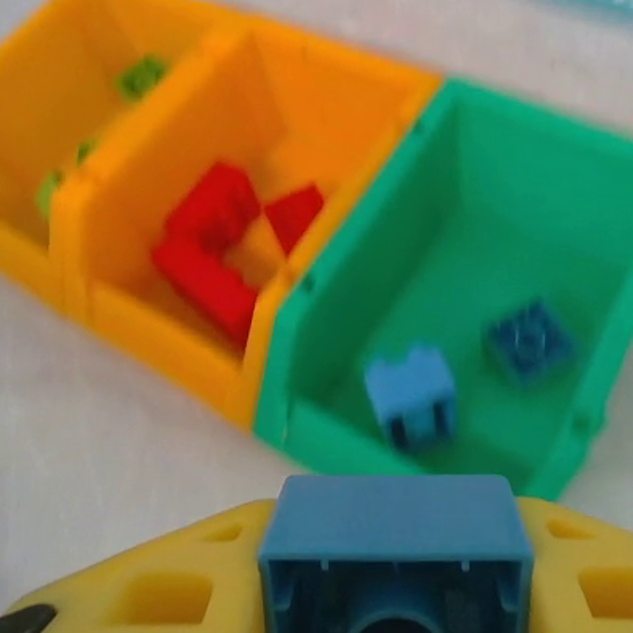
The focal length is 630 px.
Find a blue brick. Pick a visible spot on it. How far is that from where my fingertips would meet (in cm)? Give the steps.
Where the fingertips would meet: at (395, 536), depth ≈ 9.3 cm
Blue brick: at (398, 576), depth ≈ 7.5 cm
Ahead = object depth - fingertip depth = 7.5 - 9.3 = -1.8 cm
Right of the fingertips ≈ 0.0 cm
Down from the fingertips ≈ -0.2 cm
Total distance = √(ahead² + right² + down²) = √((-1.8)² + 0.0² + (-0.2)²) = 1.8 cm
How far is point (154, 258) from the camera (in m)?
0.320
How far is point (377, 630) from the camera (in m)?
0.079
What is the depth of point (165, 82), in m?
0.314
